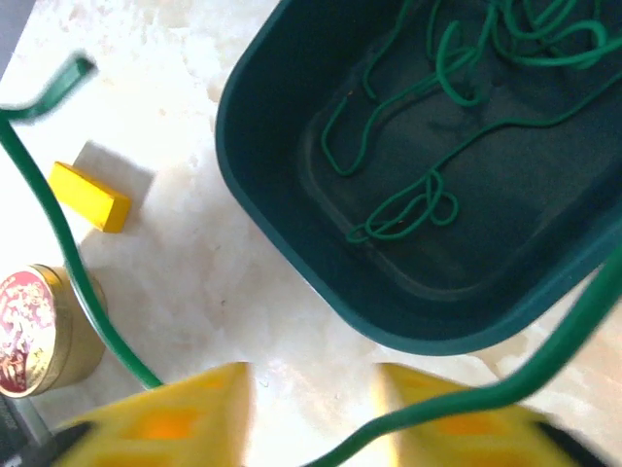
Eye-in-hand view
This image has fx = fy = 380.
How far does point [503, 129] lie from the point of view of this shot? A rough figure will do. 19 cm.
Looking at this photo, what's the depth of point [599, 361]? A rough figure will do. 16 cm.
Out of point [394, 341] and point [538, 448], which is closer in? Point [538, 448].
